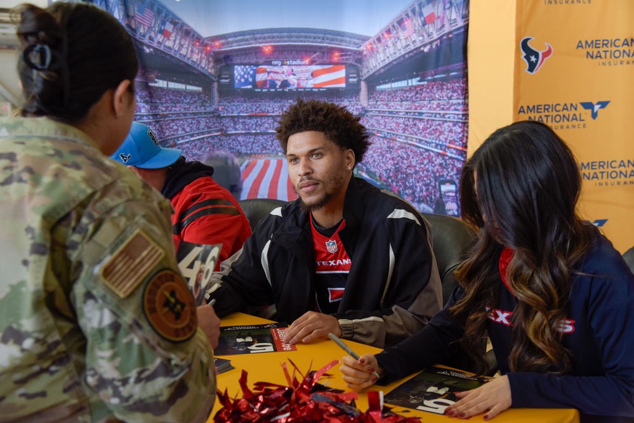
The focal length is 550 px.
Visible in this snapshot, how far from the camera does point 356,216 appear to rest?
2197 millimetres

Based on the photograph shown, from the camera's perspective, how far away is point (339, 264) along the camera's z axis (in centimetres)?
222

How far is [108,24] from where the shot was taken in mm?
824

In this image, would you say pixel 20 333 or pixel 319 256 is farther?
pixel 319 256

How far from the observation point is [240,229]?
2.67m

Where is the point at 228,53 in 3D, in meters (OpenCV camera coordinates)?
(-0.74, -1.32, 4.56)

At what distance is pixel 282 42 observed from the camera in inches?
179

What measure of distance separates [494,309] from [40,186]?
1.22 m

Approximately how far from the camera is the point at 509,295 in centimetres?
151

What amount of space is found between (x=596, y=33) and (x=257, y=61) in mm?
2605

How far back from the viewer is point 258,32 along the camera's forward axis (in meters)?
4.52

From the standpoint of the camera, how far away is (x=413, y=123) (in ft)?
14.7

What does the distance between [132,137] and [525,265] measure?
6.30ft

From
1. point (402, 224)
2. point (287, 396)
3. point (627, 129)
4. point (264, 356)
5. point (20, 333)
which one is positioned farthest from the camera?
point (627, 129)

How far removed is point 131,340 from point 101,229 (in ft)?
0.48

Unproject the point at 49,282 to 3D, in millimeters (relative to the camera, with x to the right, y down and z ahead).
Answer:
(-344, 92, 703)

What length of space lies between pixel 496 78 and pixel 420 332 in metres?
2.96

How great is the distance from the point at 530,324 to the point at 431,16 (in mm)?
3398

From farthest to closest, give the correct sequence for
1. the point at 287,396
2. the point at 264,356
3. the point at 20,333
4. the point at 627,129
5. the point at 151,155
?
the point at 627,129
the point at 151,155
the point at 264,356
the point at 287,396
the point at 20,333

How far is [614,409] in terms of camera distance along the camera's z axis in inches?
48.4

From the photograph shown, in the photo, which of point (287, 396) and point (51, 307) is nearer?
point (51, 307)

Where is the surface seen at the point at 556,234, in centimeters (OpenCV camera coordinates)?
(60, 6, 137)

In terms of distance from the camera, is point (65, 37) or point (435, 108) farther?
point (435, 108)
